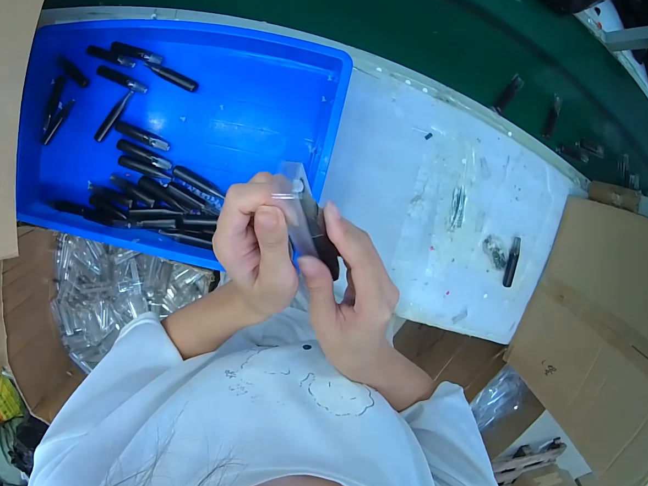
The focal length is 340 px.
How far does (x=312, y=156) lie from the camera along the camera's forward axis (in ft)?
1.742

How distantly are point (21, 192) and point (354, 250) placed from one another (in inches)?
26.07

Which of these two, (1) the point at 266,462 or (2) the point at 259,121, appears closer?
(1) the point at 266,462

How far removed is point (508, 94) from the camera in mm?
557

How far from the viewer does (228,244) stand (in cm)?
19.2

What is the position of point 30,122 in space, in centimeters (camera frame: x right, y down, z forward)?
(-55.2, -25.0, 43.6)

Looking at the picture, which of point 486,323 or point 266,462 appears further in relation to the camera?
point 486,323

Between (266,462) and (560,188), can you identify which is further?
(560,188)

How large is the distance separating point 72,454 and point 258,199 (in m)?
0.210

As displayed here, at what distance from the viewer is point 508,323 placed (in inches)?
27.33

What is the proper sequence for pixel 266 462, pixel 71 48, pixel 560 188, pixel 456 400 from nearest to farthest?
1. pixel 266 462
2. pixel 456 400
3. pixel 71 48
4. pixel 560 188

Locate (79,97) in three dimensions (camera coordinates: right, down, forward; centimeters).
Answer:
(-42.0, -27.2, 44.4)

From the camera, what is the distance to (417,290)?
2.081ft

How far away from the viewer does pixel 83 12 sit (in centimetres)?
41.0

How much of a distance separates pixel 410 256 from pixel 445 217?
9.9 cm

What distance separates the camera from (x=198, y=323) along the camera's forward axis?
0.952 feet

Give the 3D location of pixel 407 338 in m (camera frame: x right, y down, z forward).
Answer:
(0.376, 0.410, 1.420)

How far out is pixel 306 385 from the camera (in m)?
0.269

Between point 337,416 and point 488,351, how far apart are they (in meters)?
0.964

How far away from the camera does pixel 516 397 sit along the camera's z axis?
111.4cm

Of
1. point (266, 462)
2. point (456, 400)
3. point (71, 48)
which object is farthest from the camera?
point (71, 48)

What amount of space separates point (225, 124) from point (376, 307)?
417 mm

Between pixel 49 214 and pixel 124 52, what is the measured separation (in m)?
0.327
